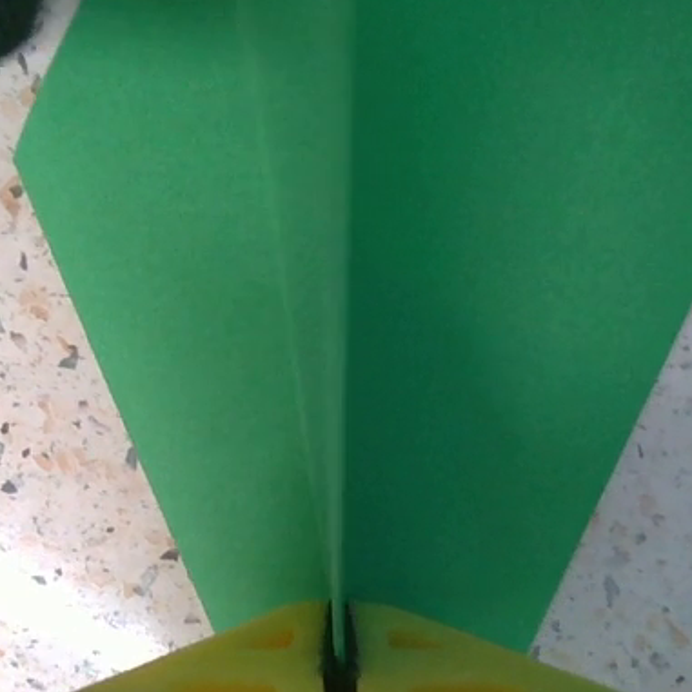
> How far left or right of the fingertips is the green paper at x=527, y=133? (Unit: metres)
Should be 0.027 m to the right.
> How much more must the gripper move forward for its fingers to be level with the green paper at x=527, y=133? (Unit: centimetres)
Estimated 3.7 cm.
